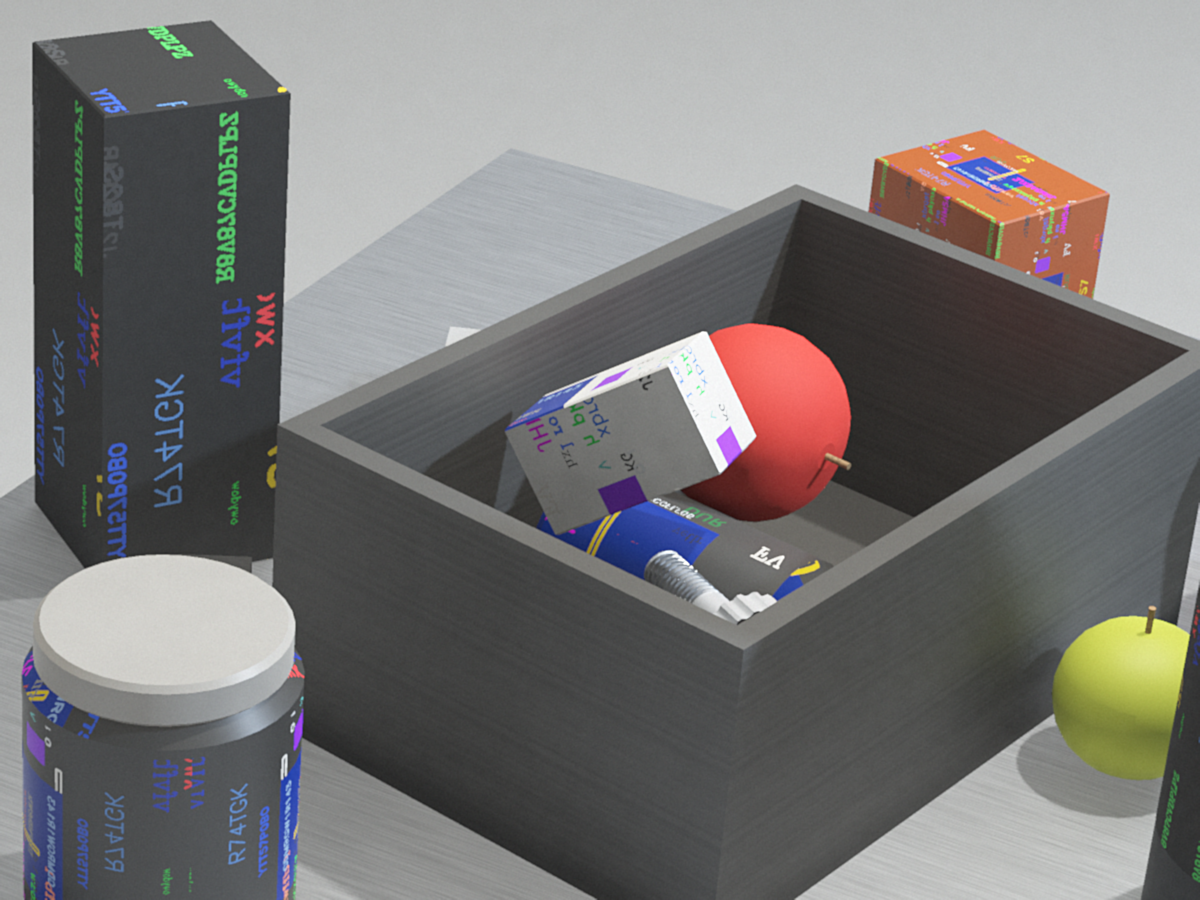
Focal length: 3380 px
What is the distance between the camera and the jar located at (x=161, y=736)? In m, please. That's 1.028 m.
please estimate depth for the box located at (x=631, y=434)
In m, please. It's roughly 1.188 m from the lens.
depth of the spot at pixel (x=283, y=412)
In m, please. Approximately 1.415 m.
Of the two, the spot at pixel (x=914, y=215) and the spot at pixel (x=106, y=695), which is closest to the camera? the spot at pixel (x=106, y=695)
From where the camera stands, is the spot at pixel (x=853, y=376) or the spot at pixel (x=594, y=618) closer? It's the spot at pixel (x=594, y=618).
